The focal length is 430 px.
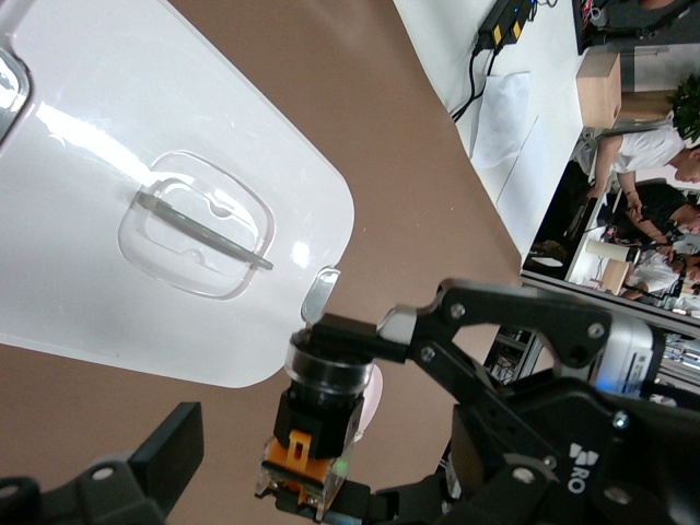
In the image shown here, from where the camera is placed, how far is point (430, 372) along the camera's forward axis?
0.629 ft

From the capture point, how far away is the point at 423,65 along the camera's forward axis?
0.711 meters

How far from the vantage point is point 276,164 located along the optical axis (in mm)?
362

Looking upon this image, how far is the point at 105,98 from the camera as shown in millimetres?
254

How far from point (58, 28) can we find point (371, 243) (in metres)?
0.548

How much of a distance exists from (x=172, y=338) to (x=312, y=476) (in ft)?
0.638

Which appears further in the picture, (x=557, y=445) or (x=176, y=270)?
(x=176, y=270)

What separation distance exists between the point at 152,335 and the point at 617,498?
30.8 cm

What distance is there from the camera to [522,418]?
176 millimetres

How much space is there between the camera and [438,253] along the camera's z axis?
0.921m

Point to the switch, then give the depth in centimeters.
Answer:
(321, 421), 18.5 centimeters

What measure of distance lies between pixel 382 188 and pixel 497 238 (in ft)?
1.788

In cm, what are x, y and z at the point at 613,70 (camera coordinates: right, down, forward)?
(77.0, -58.3, 124.6)

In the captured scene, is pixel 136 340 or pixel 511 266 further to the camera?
pixel 511 266

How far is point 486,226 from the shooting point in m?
1.067

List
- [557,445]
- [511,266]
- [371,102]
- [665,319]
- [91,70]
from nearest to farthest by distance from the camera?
[557,445], [91,70], [371,102], [665,319], [511,266]

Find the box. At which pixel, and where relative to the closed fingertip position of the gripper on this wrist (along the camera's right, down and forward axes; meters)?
(130, 141), offset (-0.133, -0.143, 0.107)

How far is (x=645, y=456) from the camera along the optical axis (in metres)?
0.158

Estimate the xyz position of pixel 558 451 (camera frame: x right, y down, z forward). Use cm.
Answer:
(8.2, 7.4, 16.9)
